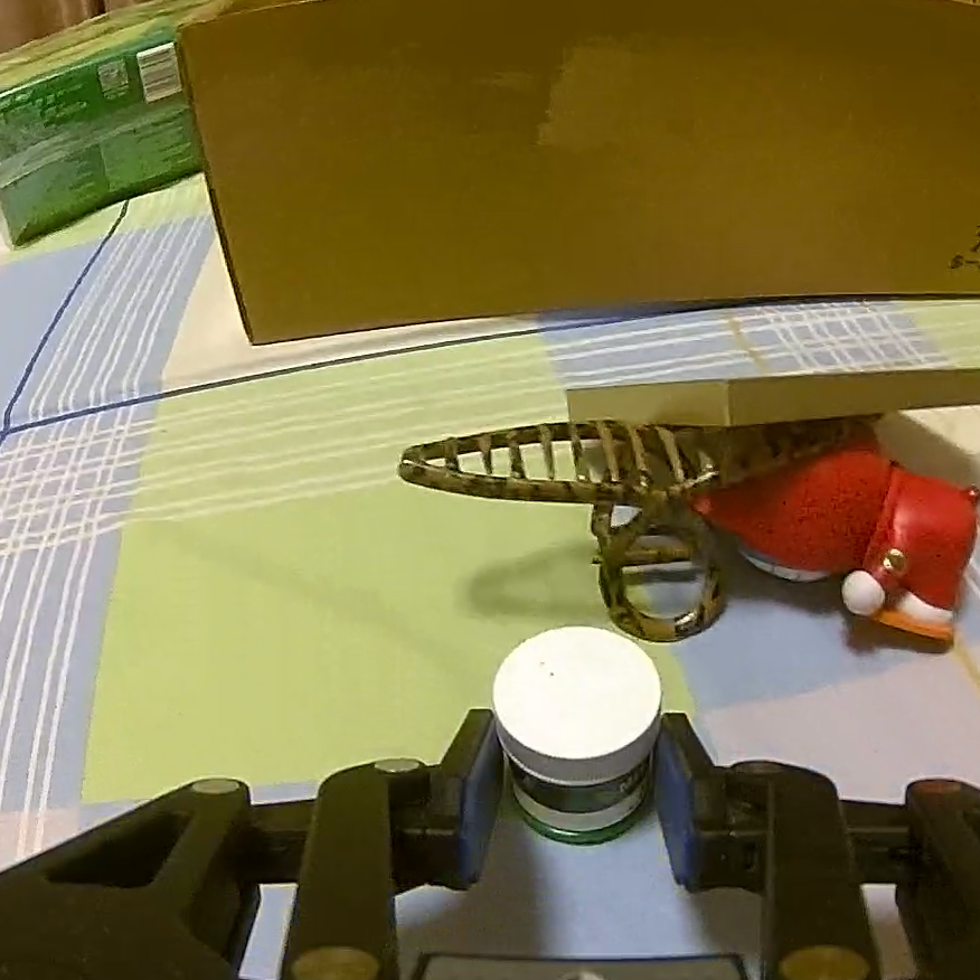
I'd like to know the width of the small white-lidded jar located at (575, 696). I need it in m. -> About 0.026 meters.
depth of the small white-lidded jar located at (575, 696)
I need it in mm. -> Around 142 millimeters.
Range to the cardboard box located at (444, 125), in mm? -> It's 249 millimeters away.
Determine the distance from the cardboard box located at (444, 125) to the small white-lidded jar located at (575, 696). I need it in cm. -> They're about 19.8 centimeters apart.
